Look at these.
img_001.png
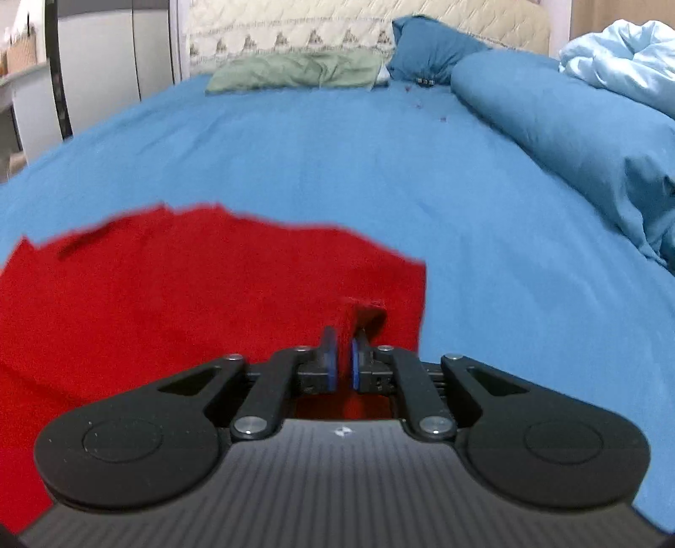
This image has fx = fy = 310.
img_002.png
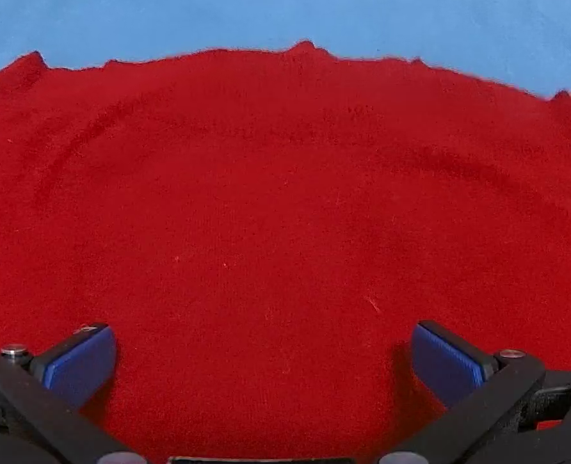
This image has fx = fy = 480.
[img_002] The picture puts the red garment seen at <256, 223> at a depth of 7.5 inches.
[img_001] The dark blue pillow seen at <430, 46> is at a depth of 41.8 inches.
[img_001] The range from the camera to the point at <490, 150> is 19.3 inches.
